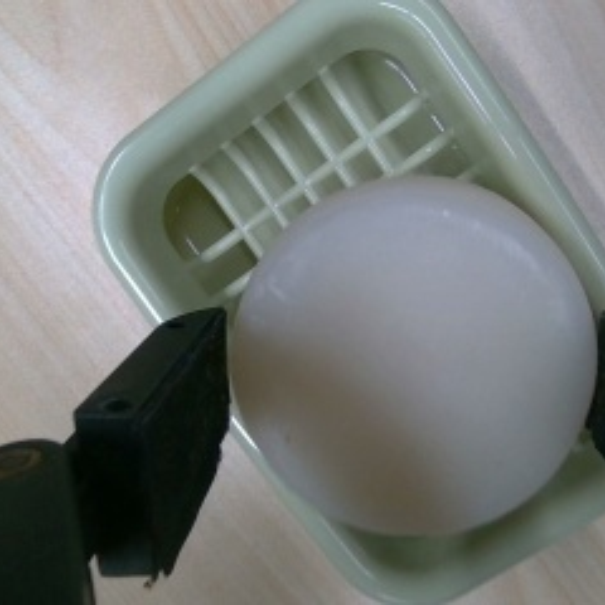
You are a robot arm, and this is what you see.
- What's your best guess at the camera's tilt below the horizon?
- approximately 77°
